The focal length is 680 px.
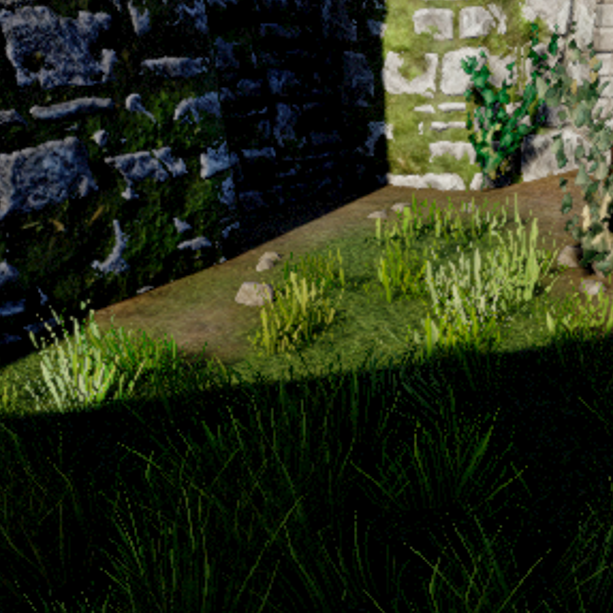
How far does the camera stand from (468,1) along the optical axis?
29.7ft

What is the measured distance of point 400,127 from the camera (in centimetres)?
1003

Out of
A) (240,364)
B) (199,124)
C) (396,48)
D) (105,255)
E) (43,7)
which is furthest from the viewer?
(396,48)

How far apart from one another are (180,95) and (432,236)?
282 centimetres

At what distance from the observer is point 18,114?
18.8ft

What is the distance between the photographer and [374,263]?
693 centimetres

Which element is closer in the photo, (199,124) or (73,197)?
(73,197)

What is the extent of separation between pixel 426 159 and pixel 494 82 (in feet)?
4.21

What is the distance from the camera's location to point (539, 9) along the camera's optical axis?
908cm

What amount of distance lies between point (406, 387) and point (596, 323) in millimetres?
1649

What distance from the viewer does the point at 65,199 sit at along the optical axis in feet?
19.8

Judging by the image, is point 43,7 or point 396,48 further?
point 396,48

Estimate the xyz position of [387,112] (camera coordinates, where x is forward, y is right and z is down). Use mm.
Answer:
(10096, 1202, -2535)

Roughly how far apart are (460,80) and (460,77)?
0.08 ft

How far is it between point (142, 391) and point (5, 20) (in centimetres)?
286

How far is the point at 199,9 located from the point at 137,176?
5.56ft

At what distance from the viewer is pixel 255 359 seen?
16.6 feet

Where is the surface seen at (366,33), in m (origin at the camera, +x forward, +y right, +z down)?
(9.96, 0.89, -3.44)

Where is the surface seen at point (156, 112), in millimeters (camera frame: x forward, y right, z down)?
(6626, -1203, -1556)

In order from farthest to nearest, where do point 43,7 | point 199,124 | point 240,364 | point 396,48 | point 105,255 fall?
point 396,48, point 199,124, point 105,255, point 43,7, point 240,364

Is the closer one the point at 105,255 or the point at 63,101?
the point at 63,101

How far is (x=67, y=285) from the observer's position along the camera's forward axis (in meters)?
6.11

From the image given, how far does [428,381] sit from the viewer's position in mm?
4466
